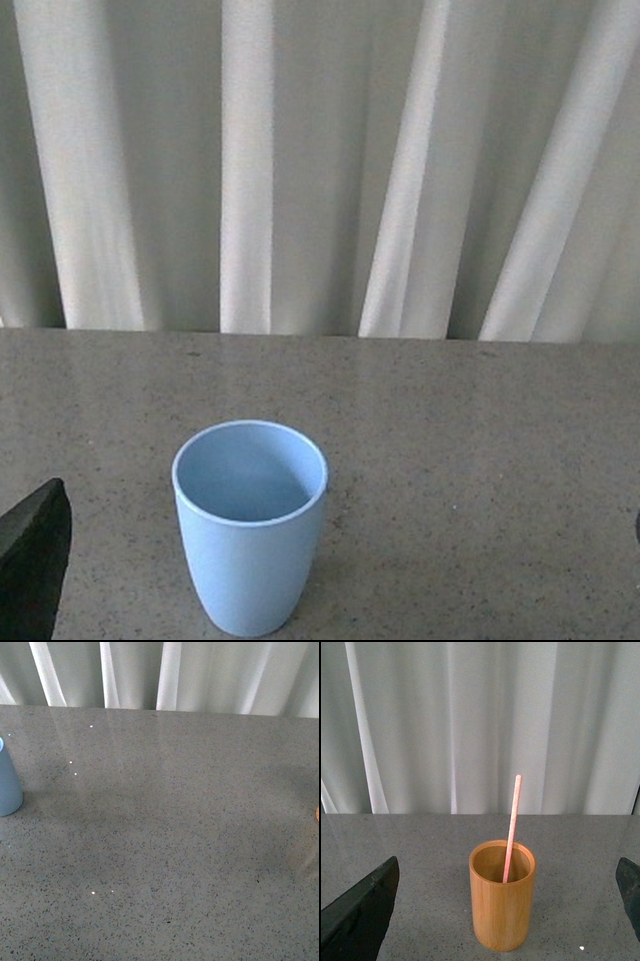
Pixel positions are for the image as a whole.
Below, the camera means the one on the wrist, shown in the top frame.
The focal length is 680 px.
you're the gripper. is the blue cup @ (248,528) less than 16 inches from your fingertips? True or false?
true
